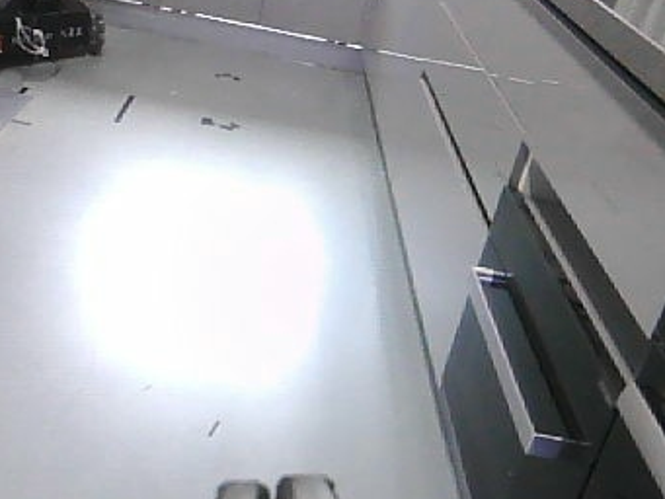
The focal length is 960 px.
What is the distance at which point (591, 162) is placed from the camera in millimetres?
1195

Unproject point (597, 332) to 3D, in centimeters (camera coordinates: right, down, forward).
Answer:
(29.5, 9.3, 110.2)

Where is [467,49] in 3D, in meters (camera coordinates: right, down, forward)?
(0.276, -0.413, 2.037)

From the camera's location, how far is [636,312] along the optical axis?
1004mm

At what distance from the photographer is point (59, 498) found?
144.6 centimetres

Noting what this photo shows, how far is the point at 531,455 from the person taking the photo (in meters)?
1.160

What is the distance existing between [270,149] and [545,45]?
5.411ft

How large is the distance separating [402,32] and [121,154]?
0.971 meters

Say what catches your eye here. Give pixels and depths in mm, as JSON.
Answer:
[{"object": "bar handle", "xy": [504, 367], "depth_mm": 1291}]

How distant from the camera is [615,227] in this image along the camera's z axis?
1.094 m

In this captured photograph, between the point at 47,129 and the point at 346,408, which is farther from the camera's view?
the point at 47,129

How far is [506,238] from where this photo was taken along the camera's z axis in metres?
1.536

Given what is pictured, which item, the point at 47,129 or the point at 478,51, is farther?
the point at 47,129

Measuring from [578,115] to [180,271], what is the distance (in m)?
1.152

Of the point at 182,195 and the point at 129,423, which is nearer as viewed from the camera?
the point at 129,423

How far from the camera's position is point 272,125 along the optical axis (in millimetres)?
3265

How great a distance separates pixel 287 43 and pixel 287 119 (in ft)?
2.933

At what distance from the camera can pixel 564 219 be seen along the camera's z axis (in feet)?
4.203
